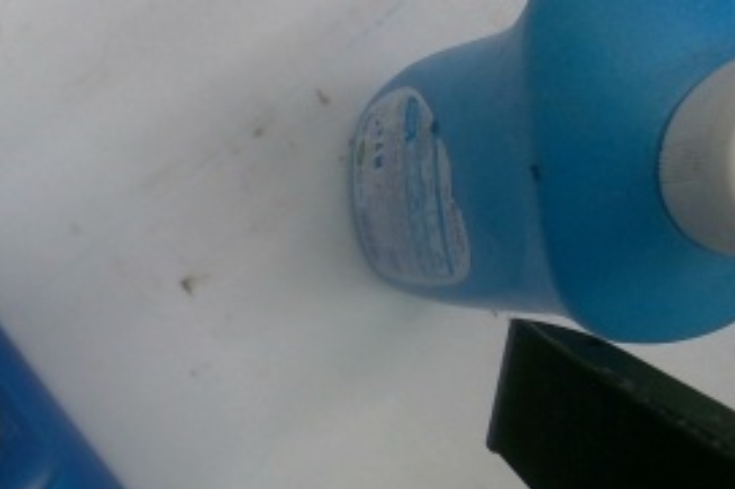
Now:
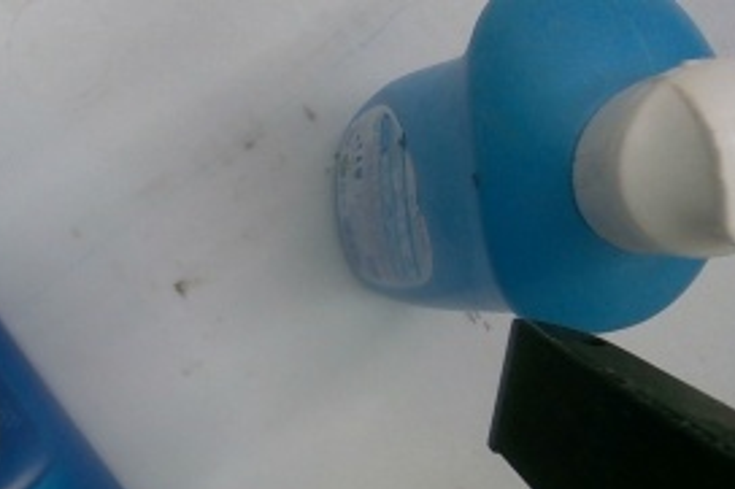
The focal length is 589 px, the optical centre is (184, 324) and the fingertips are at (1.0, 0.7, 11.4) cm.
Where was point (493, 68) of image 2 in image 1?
[558, 45]
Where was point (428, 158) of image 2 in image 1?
[467, 146]
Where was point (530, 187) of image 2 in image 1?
[604, 180]
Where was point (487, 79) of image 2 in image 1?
[551, 58]
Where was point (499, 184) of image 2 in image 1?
[564, 176]
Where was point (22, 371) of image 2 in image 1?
[22, 376]
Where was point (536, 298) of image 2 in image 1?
[601, 301]
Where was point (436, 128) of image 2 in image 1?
[479, 113]
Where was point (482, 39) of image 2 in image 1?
[541, 11]
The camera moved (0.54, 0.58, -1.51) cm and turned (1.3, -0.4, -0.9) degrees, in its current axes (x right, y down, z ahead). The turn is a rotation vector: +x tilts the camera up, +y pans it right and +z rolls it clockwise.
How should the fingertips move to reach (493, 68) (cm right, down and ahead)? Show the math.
Same point in image 1: (558, 45)
Lens distortion: small
With the camera's turn undone = (558, 45) rotated by (-1.3, 0.4, 0.9) degrees = (564, 66)
Disparity in x = 564 − 493 = 71 px
Pixels from centre = 564 − 184 = 380 px
Depth = (focal length × move right − pixels from centre × move ahead) ÷ disparity = (589 × 0.54 − 380 × (-1.51)) ÷ 71 = (318.06 − (-573.8)) ÷ 71 = 891.86 ÷ 71 = 12.6 cm
Right of the camera = (x − centre x) × depth ÷ focal length = (493 − 184) × 12.6 ÷ 589 = 6.6 cm
Down from the camera = (y − centre y) × depth ÷ focal length = (68 − 324) × 12.6 ÷ 589 = -5.5 cm
From the fingertips = (right, down, depth) − fingertips = (6.6, -5.5, 12.6) − (1.0, 0.7, 11.4) = (5.6, -6.2, 1.2) cm
Is that point where the fingertips would close? no
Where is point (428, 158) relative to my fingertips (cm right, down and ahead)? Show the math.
Same point in image 1: (467, 146)
Lens distortion: small
With the camera's turn undone = (467, 146) rotated by (-1.3, 0.4, 0.9) degrees = (473, 164)
Disparity in x = 473 − 428 = 45 px
Pixels from centre = 473 − 184 = 289 px
Depth = (focal length × move right − pixels from centre × move ahead) ÷ disparity = (589 × 0.54 − 289 × (-1.51)) ÷ 45 = (318.06 − (-436.39)) ÷ 45 = 754.45 ÷ 45 = 16.8 cm
Right of the camera = (x − centre x) × depth ÷ focal length = (428 − 184) × 16.8 ÷ 589 = 7.0 cm
Down from the camera = (y − centre y) × depth ÷ focal length = (158 − 324) × 16.8 ÷ 589 = -4.7 cm
From the fingertips = (right, down, depth) − fingertips = (7.0, -4.7, 16.8) − (1.0, 0.7, 11.4) = (6.0, -5.4, 5.4) cm
Is that point where the fingertips would close? no
